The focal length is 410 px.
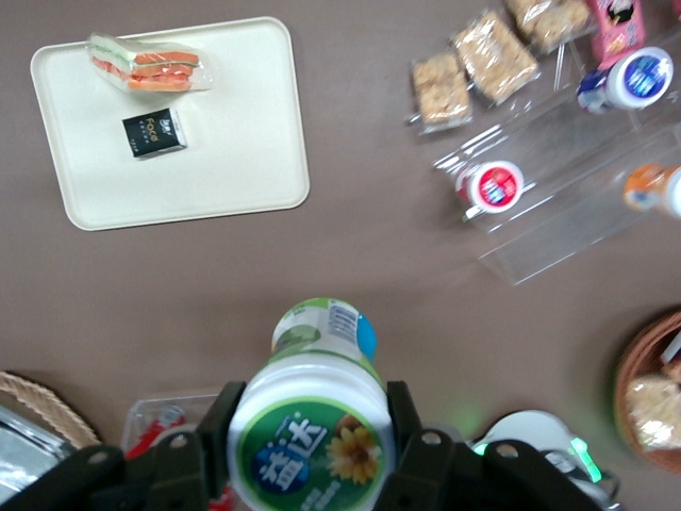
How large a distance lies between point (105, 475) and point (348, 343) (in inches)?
3.38

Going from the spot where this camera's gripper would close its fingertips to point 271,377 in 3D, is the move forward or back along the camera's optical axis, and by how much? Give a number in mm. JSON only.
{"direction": "back", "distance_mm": 25}

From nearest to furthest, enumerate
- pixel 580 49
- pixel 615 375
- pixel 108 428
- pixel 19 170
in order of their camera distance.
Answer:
pixel 580 49, pixel 19 170, pixel 615 375, pixel 108 428

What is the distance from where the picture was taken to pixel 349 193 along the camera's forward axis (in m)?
0.620

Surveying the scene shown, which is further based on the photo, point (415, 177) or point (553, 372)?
point (553, 372)

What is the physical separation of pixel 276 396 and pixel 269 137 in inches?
21.12

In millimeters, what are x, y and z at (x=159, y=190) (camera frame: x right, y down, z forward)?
(-285, -101, 625)

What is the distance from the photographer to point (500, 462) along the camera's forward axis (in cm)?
9.5

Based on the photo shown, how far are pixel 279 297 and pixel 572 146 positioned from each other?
0.496 meters

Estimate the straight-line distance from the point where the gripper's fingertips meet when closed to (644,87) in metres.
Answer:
0.473

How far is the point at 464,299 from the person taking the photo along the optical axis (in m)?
0.649

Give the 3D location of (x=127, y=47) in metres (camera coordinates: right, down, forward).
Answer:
(-0.270, -0.259, 0.504)

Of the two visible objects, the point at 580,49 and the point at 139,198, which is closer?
the point at 580,49

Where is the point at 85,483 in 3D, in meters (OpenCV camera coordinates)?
(-0.058, 0.051, 0.090)

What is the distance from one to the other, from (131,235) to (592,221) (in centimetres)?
71.2

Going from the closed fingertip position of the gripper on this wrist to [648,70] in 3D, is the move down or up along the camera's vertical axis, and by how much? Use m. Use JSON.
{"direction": "up", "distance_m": 0.243}

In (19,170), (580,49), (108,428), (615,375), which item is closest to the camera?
(580,49)

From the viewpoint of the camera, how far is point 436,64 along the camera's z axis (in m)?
0.555

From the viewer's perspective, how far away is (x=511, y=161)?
1.968ft

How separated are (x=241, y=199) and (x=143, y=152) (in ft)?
0.496

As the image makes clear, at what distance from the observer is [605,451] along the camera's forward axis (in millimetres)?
695

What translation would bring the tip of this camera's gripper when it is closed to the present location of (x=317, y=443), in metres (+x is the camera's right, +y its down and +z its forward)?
(0.001, 0.004, -0.030)

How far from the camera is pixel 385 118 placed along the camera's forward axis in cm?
59.7

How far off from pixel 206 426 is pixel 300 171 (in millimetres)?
527

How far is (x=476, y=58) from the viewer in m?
0.547

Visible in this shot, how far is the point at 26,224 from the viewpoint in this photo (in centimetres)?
64.2
